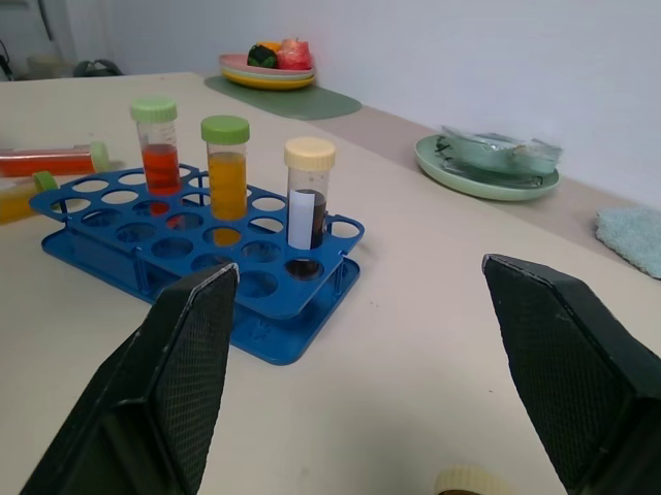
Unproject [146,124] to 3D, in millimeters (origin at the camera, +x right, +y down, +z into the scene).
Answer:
(-135, -90, 309)

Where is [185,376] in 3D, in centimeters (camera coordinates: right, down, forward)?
(-2.3, 2.2, 6.8)

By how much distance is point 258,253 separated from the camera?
30.2cm

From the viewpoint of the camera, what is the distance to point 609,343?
0.206 ft

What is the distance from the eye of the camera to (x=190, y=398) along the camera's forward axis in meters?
0.070

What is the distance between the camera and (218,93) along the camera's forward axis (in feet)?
2.569

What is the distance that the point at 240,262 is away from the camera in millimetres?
278

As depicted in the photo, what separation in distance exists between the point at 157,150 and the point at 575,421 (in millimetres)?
327

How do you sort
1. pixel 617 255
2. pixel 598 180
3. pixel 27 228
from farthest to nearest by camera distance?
pixel 598 180
pixel 617 255
pixel 27 228

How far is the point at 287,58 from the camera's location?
82.0cm

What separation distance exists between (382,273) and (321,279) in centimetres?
10.2

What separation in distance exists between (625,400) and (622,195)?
638 millimetres

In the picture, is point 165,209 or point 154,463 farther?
point 165,209

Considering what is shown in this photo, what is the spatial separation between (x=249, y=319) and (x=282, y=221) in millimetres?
86

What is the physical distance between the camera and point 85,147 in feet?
1.459

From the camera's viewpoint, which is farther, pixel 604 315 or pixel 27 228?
pixel 27 228

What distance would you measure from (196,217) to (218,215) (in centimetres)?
1.8

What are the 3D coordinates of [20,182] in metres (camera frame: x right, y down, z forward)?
(-0.276, -0.056, 0.370)

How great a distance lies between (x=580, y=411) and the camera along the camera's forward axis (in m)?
0.066

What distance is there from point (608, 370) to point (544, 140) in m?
0.646

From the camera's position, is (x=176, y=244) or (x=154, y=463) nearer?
(x=154, y=463)

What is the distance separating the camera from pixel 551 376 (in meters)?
0.074

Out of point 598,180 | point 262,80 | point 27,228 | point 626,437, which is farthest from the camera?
point 262,80
